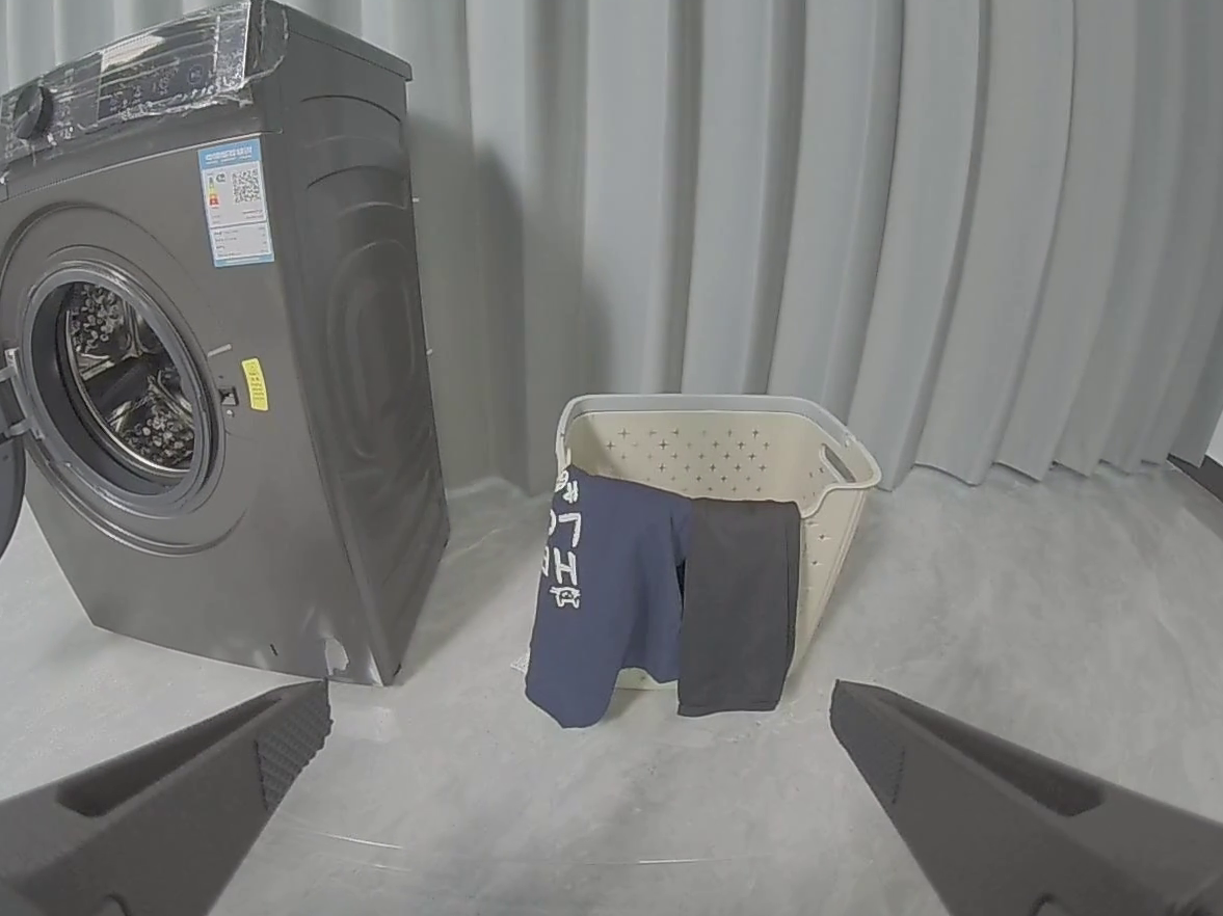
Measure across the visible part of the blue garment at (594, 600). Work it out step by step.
Real span: about 16.0 cm
Edges: (539, 593), (681, 613)
Span in the image = sqrt((681 - 539)^2 + (613 - 593)^2) = 143 px
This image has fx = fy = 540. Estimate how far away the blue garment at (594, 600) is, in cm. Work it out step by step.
Distance from the camera = focal length * real span / span in the image = 540 * 16.0 / 143 = 60.4 cm
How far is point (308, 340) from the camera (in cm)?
49.5
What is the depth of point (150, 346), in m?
0.814
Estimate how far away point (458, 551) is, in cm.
101.1
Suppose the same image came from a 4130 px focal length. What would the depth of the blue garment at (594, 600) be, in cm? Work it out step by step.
Distance from the camera = focal length * real span / span in the image = 4130 * 16.0 / 143 = 462.1 cm
